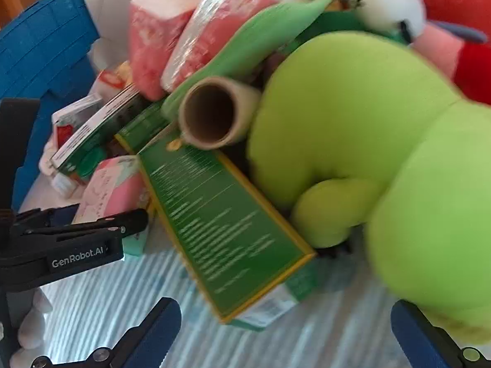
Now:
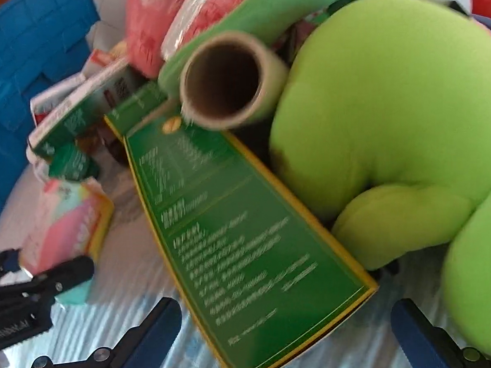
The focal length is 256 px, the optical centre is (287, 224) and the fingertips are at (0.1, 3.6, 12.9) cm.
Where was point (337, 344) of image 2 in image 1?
[303, 307]
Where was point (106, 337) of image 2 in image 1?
[122, 318]
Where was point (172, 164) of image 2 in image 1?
[176, 174]
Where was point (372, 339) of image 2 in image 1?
[331, 303]
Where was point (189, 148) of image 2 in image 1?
[188, 163]
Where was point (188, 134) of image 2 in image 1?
[188, 152]
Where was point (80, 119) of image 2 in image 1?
[97, 141]
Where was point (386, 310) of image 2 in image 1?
[342, 281]
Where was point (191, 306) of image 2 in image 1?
[194, 269]
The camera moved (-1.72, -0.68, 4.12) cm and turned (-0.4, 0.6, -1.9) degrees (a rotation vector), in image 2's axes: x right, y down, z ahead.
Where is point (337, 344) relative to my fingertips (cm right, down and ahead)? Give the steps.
In image 1: (303, 307)
Lens distortion: too large to triangulate
Depth by eye ≈ 11.1 cm
Right of the camera ≈ 2.4 cm
Down from the camera ≈ 5.7 cm
Offset = (right, down, depth) - fingertips = (2.4, 5.7, 11.1) - (0.1, 3.6, 12.9) = (2.3, 2.1, -1.8) cm
If I closed now, would that point be between the fingertips? maybe
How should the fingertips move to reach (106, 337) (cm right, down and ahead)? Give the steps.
In image 1: (122, 318)
Lens distortion: too large to triangulate
Depth by eye ≈ 12.2 cm
Right of the camera ≈ -11.7 cm
Down from the camera ≈ 7.2 cm
Offset = (right, down, depth) - fingertips = (-11.7, 7.2, 12.2) - (0.1, 3.6, 12.9) = (-11.8, 3.6, -0.7) cm
If I closed now, would that point be between the fingertips? no
